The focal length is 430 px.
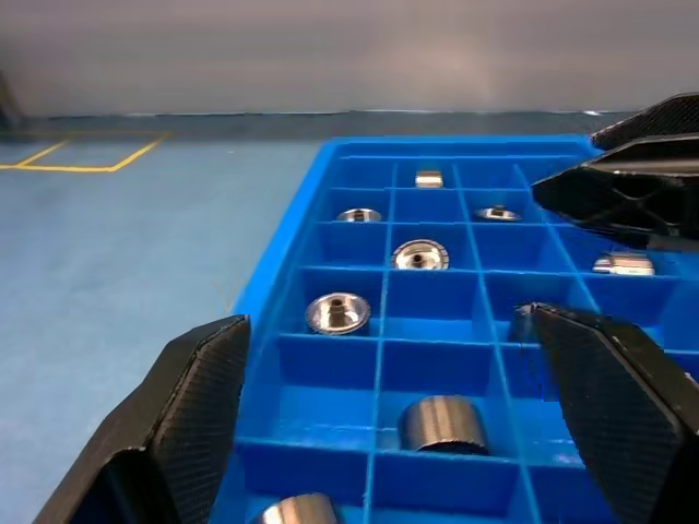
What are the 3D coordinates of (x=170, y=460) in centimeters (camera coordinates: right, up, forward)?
(-2.7, -2.9, 6.3)

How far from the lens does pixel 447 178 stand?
1.200 ft

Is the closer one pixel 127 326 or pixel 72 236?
pixel 127 326

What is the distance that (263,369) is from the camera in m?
0.187

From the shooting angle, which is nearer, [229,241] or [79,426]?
[79,426]

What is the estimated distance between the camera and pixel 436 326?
25.1 centimetres

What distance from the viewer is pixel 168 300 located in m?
0.295

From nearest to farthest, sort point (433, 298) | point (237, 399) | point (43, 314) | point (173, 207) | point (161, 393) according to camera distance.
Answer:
1. point (161, 393)
2. point (237, 399)
3. point (433, 298)
4. point (43, 314)
5. point (173, 207)

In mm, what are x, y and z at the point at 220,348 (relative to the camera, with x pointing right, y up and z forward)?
(-25, -16, 83)

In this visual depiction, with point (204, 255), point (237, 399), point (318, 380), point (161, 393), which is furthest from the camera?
point (204, 255)

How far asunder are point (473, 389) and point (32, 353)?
0.839ft

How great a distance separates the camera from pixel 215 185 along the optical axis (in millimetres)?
455

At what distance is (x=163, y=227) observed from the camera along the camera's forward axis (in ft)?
1.254

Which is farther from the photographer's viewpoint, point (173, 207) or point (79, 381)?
point (173, 207)

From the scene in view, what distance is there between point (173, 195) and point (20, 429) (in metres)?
0.270

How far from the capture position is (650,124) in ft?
0.508

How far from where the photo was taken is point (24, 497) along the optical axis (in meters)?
0.186

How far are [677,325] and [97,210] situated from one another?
468 mm

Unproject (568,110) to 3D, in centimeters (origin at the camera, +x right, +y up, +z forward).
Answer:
(31.0, 21.8, 61.2)

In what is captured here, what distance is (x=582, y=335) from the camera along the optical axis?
3.25 inches

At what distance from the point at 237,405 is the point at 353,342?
0.108 m

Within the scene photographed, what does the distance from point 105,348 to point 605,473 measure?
26.7 centimetres

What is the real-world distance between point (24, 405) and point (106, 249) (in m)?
0.159
